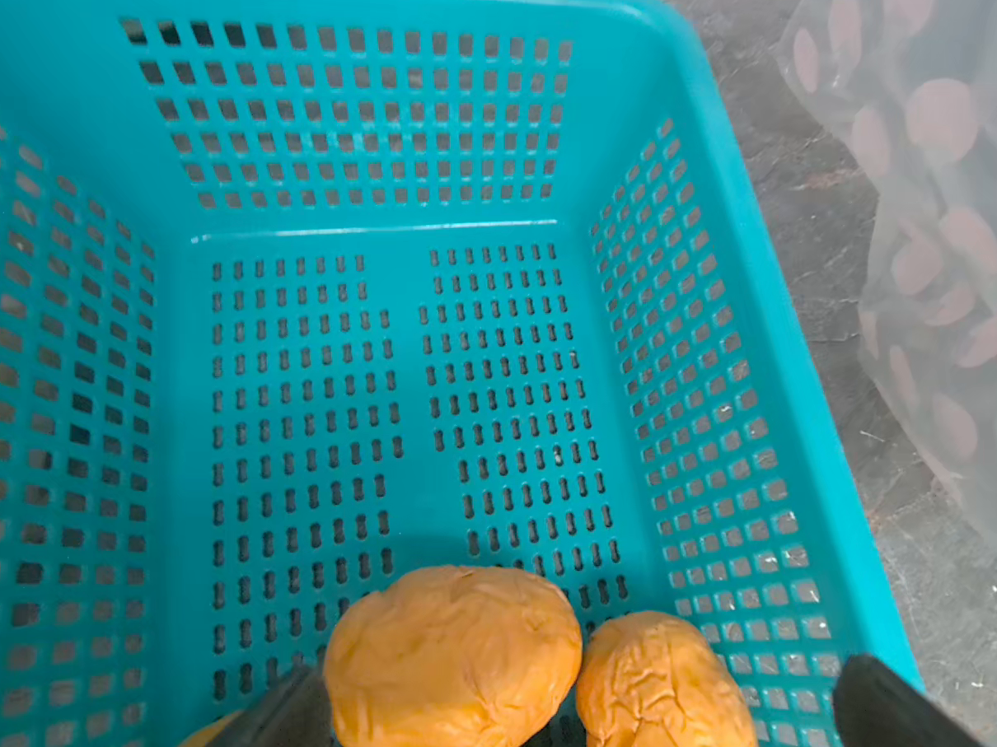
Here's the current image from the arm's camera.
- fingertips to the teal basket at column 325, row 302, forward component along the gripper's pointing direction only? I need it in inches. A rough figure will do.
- ~8 inches
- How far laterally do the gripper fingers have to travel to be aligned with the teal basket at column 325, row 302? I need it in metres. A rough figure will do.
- left: 0.12 metres
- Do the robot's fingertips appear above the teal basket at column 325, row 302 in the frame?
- no
